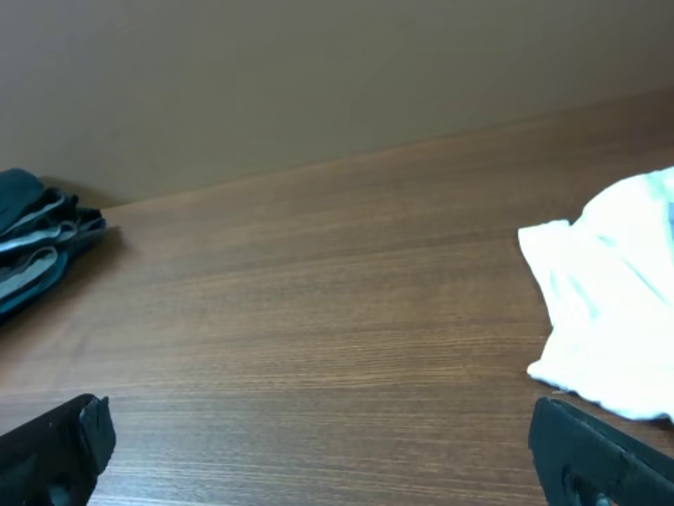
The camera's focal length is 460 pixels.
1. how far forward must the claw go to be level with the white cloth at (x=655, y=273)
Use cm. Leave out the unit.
17.7
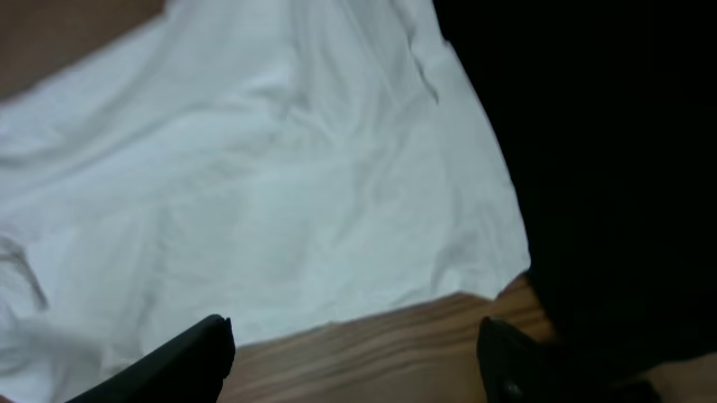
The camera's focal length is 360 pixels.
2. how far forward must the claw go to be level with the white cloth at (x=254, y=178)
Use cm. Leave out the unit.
20.3
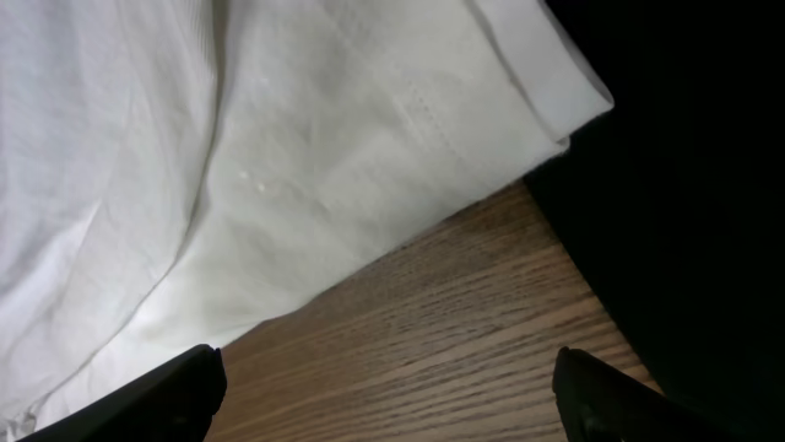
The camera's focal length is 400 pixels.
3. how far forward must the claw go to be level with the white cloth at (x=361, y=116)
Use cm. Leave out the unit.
5.1
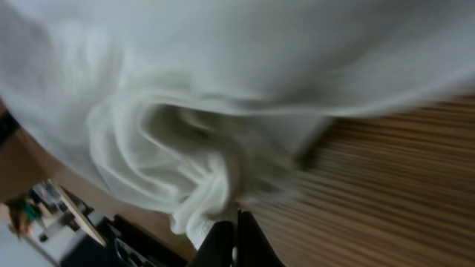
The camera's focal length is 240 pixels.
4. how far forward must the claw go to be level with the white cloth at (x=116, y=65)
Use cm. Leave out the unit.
6.1
